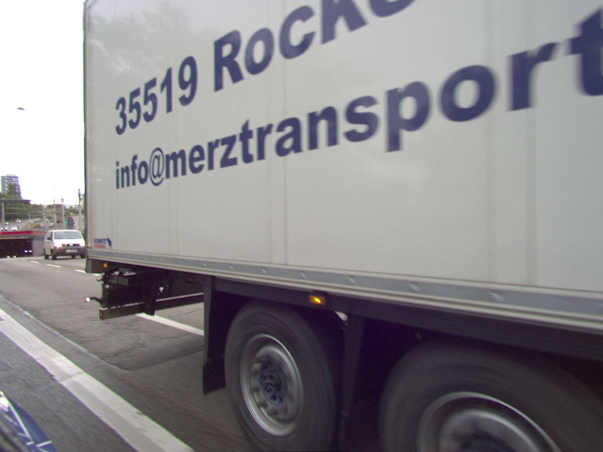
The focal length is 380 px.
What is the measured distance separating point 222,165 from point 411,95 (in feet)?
4.79

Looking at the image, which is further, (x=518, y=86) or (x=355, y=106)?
(x=355, y=106)

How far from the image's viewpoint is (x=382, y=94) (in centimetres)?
156

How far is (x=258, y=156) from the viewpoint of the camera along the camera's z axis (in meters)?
2.33

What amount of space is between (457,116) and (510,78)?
21 centimetres

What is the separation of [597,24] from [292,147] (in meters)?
1.40

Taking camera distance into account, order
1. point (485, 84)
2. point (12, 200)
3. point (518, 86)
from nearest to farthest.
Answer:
1. point (518, 86)
2. point (485, 84)
3. point (12, 200)

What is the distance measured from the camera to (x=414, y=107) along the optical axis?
140 cm

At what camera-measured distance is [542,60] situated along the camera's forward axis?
124 centimetres

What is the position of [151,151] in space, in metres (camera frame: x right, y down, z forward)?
(-1.28, -0.63, 3.24)

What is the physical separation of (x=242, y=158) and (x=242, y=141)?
10 cm

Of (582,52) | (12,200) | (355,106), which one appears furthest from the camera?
(12,200)

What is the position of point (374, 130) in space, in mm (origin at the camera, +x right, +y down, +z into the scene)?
(325, -414, 1665)

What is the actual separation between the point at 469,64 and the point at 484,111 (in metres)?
0.26

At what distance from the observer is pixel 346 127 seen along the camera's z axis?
6.03ft

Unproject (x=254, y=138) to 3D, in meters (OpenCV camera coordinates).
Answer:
(-0.27, -0.50, 2.19)

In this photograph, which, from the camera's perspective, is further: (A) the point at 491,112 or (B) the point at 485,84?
(B) the point at 485,84

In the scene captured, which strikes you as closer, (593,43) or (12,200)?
(593,43)

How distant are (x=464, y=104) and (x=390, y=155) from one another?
31 centimetres

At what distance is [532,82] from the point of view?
123cm

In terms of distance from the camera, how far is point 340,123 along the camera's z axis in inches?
71.4

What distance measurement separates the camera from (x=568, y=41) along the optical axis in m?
1.17

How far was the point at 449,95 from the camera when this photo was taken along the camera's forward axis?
1326mm
